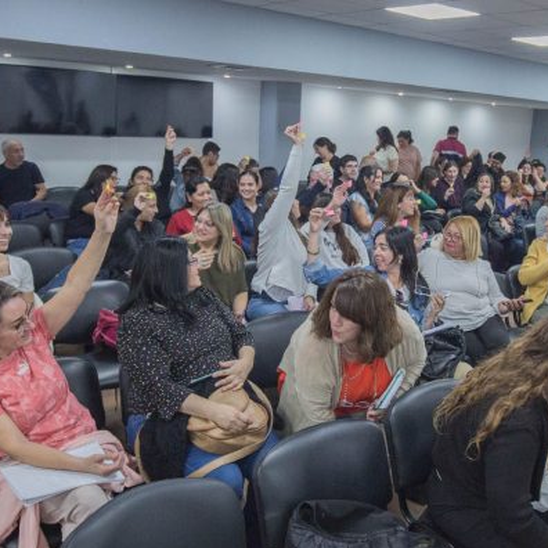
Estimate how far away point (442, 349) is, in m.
3.57
